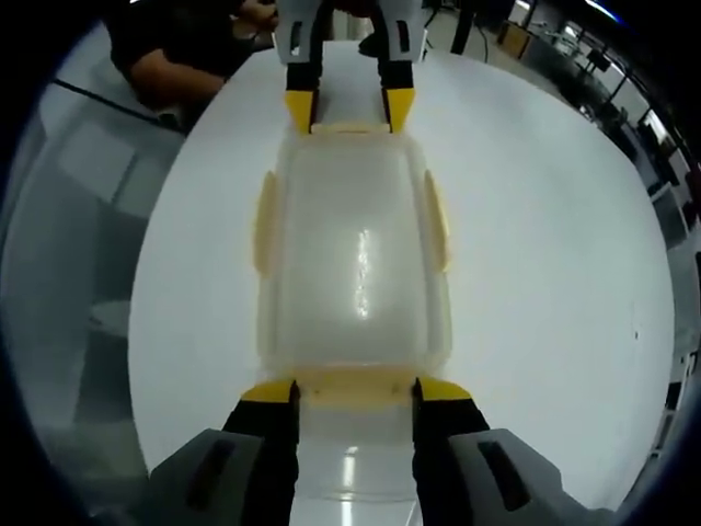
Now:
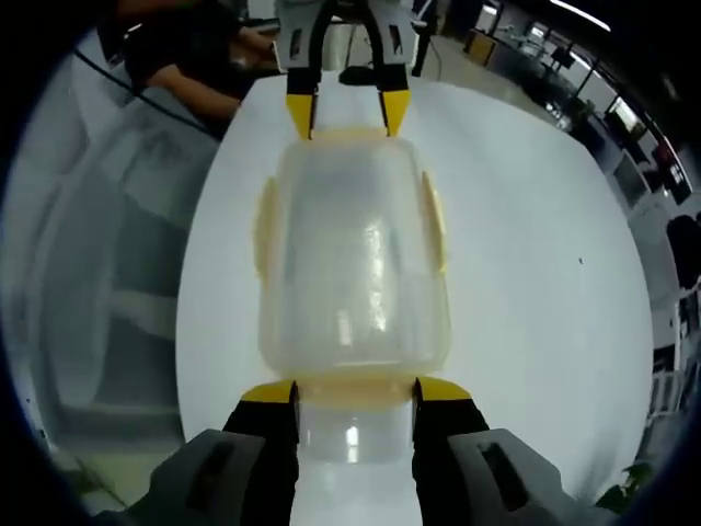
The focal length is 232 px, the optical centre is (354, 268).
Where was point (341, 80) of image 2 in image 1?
[361, 51]
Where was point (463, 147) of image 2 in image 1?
[536, 165]
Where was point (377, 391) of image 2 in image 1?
moved
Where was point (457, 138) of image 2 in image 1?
[527, 149]
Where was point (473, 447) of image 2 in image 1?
on the gripper
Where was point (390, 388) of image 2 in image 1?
moved
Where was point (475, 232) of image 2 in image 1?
[548, 323]
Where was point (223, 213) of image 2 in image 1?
[167, 265]
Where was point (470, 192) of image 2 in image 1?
[548, 247]
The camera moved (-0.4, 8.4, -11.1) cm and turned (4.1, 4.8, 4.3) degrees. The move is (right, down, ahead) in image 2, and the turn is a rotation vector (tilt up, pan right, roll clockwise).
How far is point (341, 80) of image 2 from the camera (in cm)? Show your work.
In image 1: (361, 51)
Lens distortion: too large to triangulate
Estimated depth ≈ 36.3 cm
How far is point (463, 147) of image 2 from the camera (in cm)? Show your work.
In image 1: (536, 165)
Lens distortion: too large to triangulate
Estimated depth ≈ 31.0 cm
